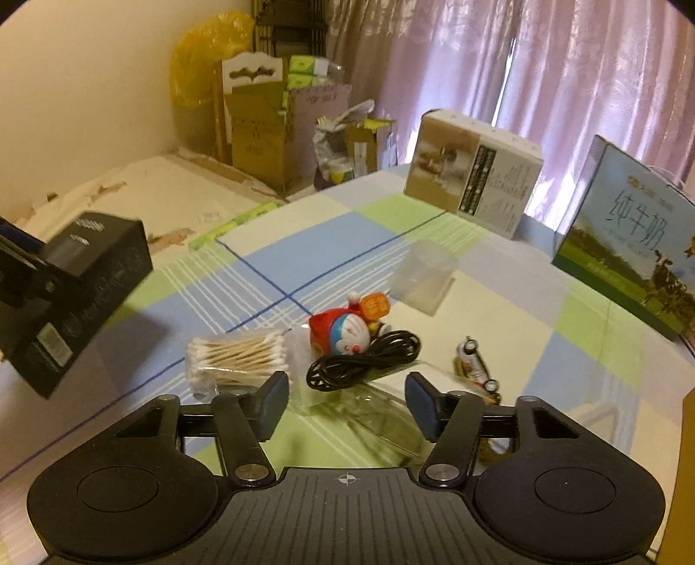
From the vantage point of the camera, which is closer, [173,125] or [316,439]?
[316,439]

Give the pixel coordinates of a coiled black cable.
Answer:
(364, 361)

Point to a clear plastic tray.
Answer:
[374, 412]

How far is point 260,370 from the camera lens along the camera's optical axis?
213 millimetres

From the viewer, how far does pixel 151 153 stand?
116.8 centimetres

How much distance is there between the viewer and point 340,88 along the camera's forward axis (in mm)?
1071

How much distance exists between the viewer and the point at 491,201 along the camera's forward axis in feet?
1.36

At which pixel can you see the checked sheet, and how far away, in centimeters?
(521, 313), 30.6 centimeters

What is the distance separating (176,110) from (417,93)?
42.98 inches

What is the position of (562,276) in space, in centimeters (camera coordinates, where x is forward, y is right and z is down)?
(36.6, 29.1, -3.3)

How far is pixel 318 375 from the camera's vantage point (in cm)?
19.6

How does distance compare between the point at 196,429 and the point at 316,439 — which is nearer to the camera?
the point at 196,429

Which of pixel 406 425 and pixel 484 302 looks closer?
pixel 406 425

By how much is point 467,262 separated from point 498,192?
13.6cm

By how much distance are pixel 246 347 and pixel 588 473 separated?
0.21 meters

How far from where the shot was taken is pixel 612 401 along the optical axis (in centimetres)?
22.7

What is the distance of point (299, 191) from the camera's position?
103.6cm

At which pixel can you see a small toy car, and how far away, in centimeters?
(476, 370), 23.7 centimeters

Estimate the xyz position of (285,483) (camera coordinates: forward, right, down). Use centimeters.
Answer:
(5.4, -1.1, 3.5)

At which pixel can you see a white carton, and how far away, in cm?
[473,174], 40.4 cm

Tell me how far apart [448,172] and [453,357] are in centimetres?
28.8

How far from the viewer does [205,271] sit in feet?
0.99

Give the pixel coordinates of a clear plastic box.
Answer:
[423,277]
